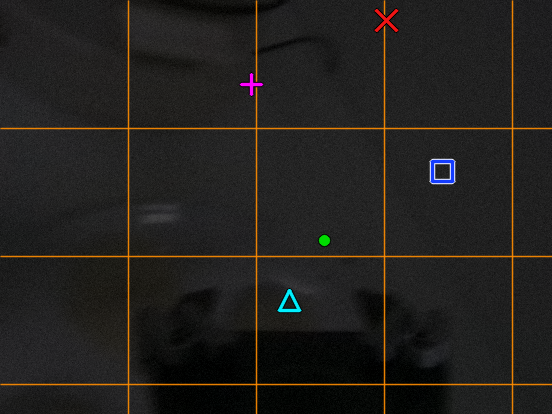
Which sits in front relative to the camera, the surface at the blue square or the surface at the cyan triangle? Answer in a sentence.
The surface at the cyan triangle is nearer.

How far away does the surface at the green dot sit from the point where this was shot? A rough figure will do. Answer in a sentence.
I'd say 418 mm.

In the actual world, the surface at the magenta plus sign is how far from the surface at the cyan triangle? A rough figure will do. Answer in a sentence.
It comes to 303 mm.

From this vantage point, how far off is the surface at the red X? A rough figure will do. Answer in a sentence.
The surface at the red X sits about 523 mm away.

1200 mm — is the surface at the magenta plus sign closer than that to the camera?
yep

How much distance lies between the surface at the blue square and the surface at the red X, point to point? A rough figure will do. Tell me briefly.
227 mm or so.

